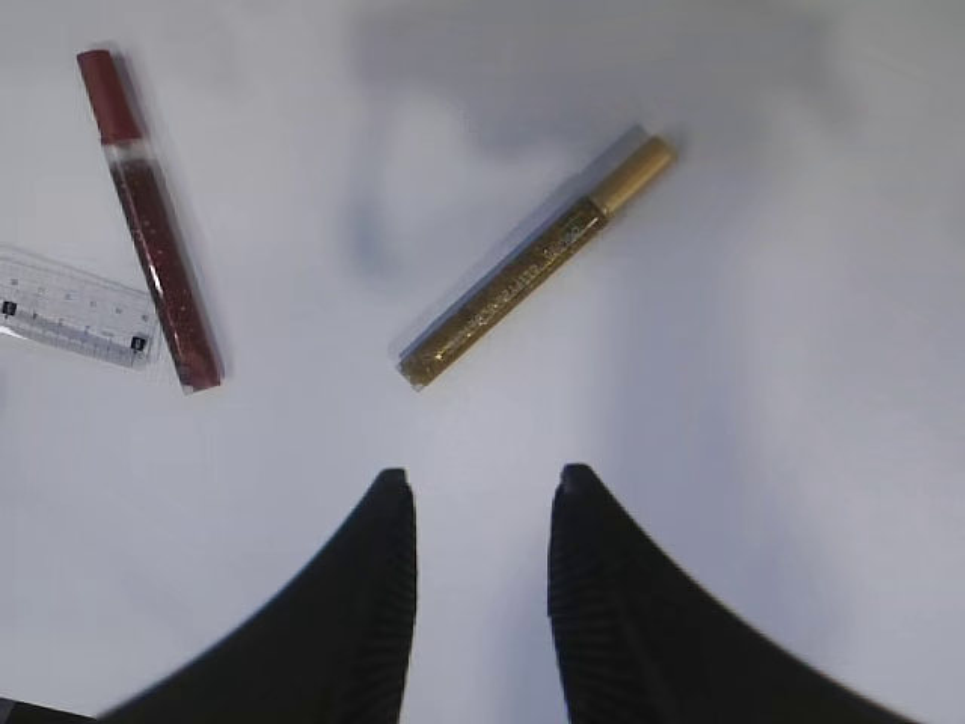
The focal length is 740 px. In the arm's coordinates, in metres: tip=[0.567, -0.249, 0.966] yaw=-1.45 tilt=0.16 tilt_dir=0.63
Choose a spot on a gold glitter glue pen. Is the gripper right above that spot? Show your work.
Gold glitter glue pen: at (536, 261)
Going straight down, the gripper lands at: (505, 279)
Error right in the image ≈ 0.012 m
Error up in the image ≈ 0.007 m
Image right, in the arm's axes = (cos(yaw), sin(yaw)) = (cos(-1.45), sin(-1.45)) = (0.121, -0.993)
Image up, in the arm's axes = (-sin(yaw), cos(yaw)) = (0.993, 0.121)
Move = error right · image right + error up · image up = 0.012 · (0.121, -0.993) + 0.007 · (0.993, 0.121) = (0.008, -0.011) m
New position = tip + move = (0.567, -0.249) + (0.008, -0.011) = (0.575, -0.260) m
Length of the move = √(0.008² + (-0.011)²) = 0.014 m
Lined up (within 0.02 m)? 0.014 < 0.02, so yes
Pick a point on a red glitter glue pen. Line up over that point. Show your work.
Red glitter glue pen: at (150, 216)
Going straight down, the gripper lands at: (505, 279)
Error right in the image ≈ -0.134 m
Error up in the image ≈ 0.022 m
Image right, in the arm's axes = (cos(yaw), sin(yaw)) = (cos(-1.45), sin(-1.45)) = (0.121, -0.993)
Image up, in the arm's axes = (-sin(yaw), cos(yaw)) = (0.993, 0.121)
Move = error right · image right + error up · image up = -0.134 · (0.121, -0.993) + 0.022 · (0.993, 0.121) = (0.006, 0.136) m
New position = tip + move = (0.567, -0.249) + (0.006, 0.136) = (0.573, -0.113) m
Length of the move = √(0.006² + 0.136²) = 0.136 m
Already lined up (within 0.02 m)? 0.136 ≥ 0.02, so no
